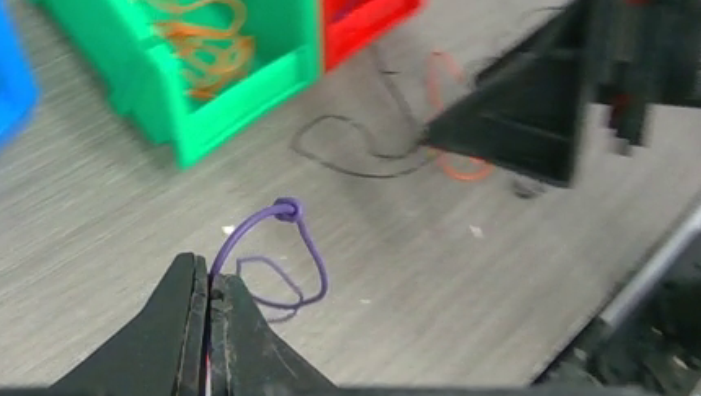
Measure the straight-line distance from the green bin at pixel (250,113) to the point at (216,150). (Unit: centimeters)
Roughly 3.6 centimeters.
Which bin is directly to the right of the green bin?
The red bin
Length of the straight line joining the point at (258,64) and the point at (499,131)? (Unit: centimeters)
Roughly 17.7 centimeters.
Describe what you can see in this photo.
A dark gripper in the foreground holds a knotted purple cord above a grey, wood-grained surface. Green, red and blue plastic bins sit along the top and left, and the green one has orange strands inside. Toward the right, a second dark gripper-like device is near a black cord and an orange-red cord, all somewhat blurry.
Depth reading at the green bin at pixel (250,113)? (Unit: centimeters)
Roughly 41.6 centimeters.
